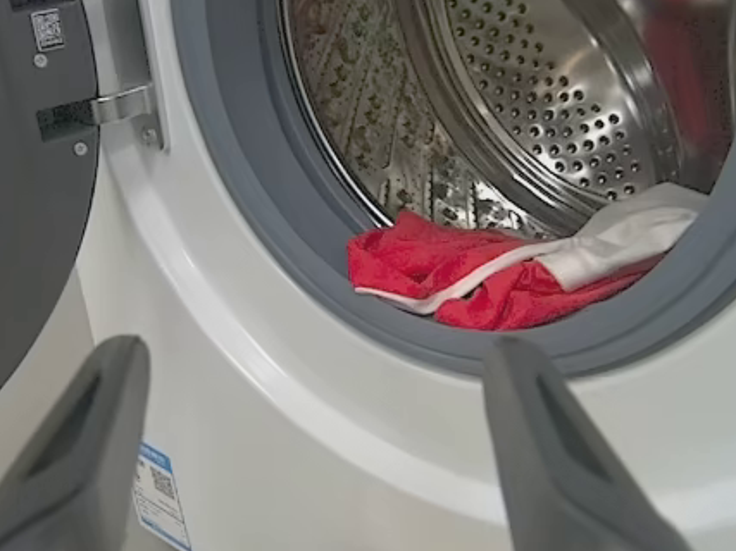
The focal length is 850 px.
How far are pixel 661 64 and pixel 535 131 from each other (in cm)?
11.8

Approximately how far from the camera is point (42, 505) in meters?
0.07

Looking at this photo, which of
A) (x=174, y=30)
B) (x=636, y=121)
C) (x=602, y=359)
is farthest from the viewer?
(x=636, y=121)

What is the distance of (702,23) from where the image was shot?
0.64 m

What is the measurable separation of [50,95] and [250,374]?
20.7 cm

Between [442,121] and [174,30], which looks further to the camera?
[442,121]

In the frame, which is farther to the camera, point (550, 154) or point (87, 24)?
point (550, 154)

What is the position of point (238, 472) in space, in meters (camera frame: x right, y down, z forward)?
(-0.090, 0.135, 0.581)

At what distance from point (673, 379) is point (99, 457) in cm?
33.8

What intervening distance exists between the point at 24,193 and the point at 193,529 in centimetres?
32.3

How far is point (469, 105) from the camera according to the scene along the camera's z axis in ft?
2.50

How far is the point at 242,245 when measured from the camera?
1.674 ft

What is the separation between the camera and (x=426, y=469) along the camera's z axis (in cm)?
48.6

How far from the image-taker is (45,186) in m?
0.46

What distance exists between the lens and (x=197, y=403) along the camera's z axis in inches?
22.63

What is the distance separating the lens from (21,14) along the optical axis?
0.42m

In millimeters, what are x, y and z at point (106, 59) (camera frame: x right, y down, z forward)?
(-152, -125, 469)

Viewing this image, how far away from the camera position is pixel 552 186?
2.438ft

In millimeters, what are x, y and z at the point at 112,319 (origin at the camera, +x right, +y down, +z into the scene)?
(-184, 32, 593)

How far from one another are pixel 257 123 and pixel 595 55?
33.6 cm

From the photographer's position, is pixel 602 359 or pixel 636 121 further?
pixel 636 121

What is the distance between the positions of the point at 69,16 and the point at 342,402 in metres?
0.27

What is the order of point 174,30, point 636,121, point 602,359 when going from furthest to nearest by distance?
point 636,121 > point 174,30 > point 602,359
